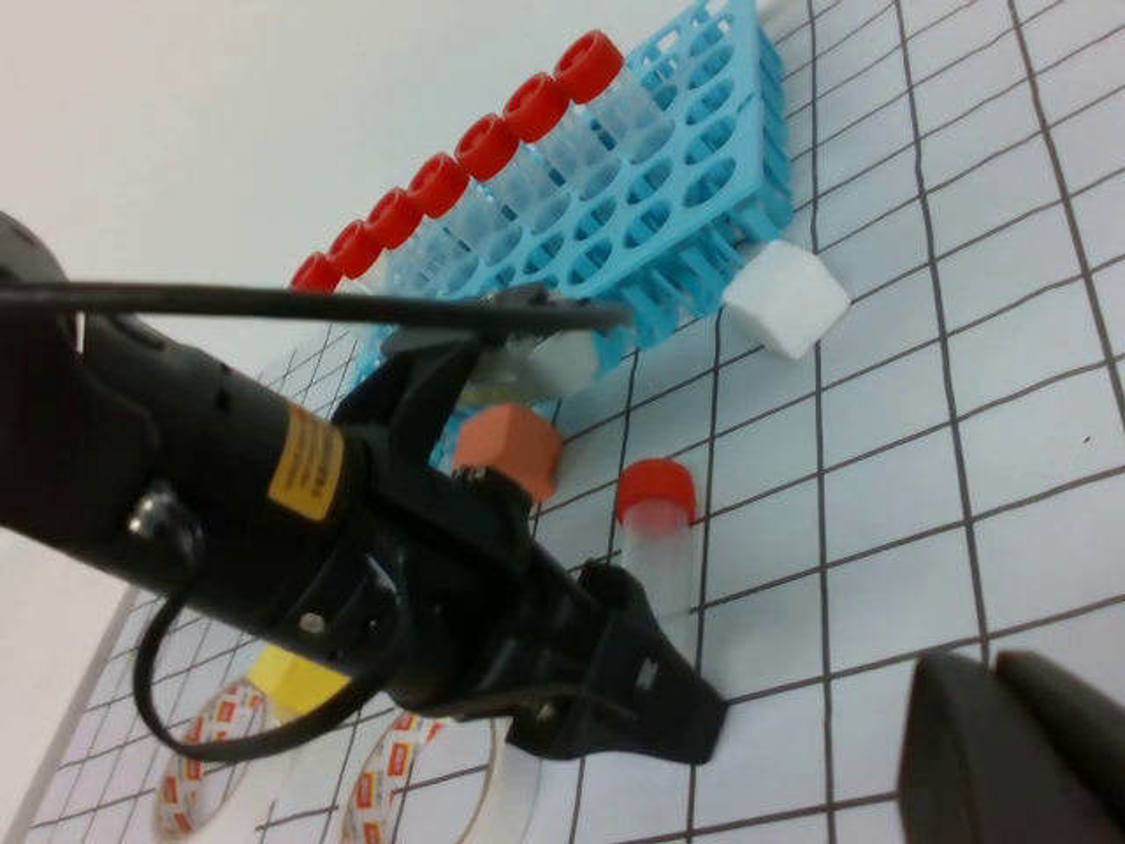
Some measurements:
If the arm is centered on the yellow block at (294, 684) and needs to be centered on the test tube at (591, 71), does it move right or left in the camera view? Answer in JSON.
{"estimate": "right"}
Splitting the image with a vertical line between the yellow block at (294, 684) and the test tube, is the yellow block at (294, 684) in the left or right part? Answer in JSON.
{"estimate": "left"}
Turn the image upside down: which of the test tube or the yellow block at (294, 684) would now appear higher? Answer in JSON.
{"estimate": "the yellow block"}
